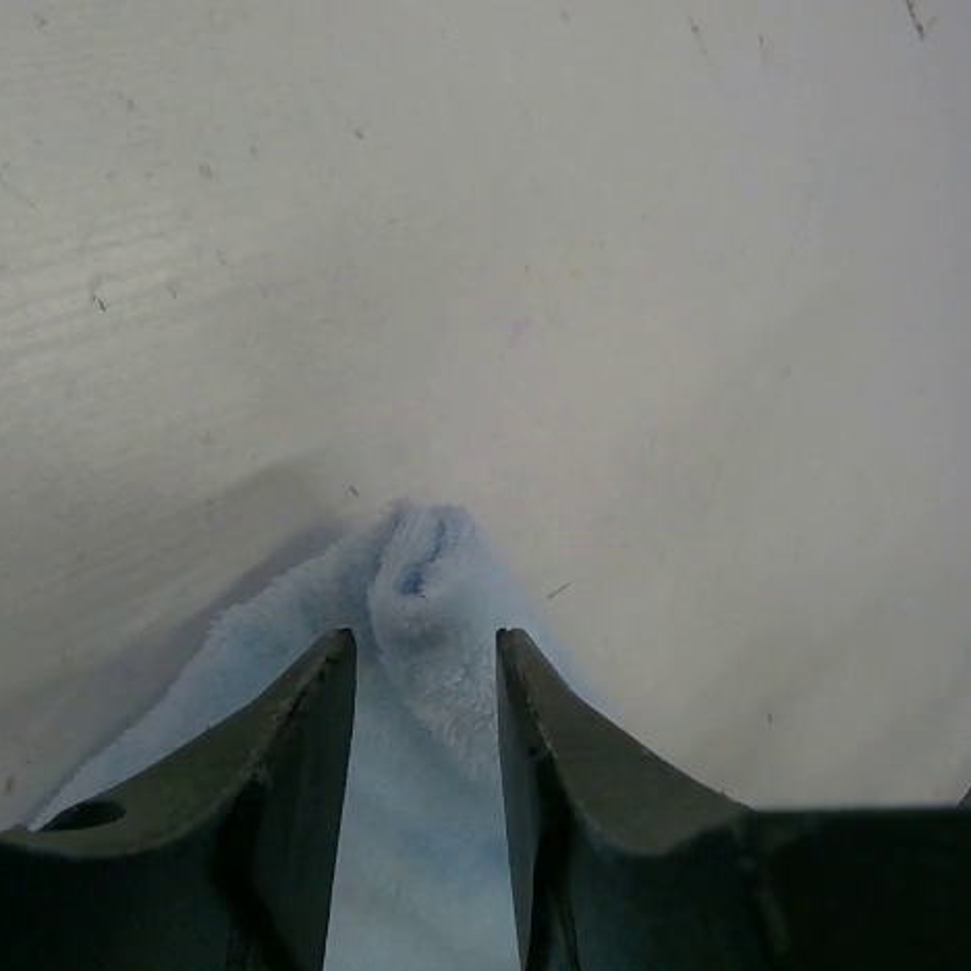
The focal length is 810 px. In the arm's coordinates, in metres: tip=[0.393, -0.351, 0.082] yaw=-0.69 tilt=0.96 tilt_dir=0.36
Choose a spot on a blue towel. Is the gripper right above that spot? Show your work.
Blue towel: pixel (413, 581)
Spot straight below the gripper: (283, 592)
Error right in the image ~ 0.029 m
Error up in the image ~ 0.002 m
Image right, in the arm's axes = (cos(yaw), sin(yaw)) = (cos(-0.69), sin(-0.69)) = (0.771, -0.637)
Image up, in the arm's axes = (-sin(yaw), cos(yaw)) = (0.637, 0.771)
Move = error right * image right + error up * image up = 0.029 * (0.771, -0.637) + 0.002 * (0.637, 0.771) = (0.024, -0.017) m
Goal = tip + move = (0.393, -0.351) + (0.024, -0.017) = (0.417, -0.368) m
Length of the move = sqrt(0.024**2 + (-0.017)**2) = 0.029 m
Lined up (within 0.02 m)? 0.029 >= 0.02, so no
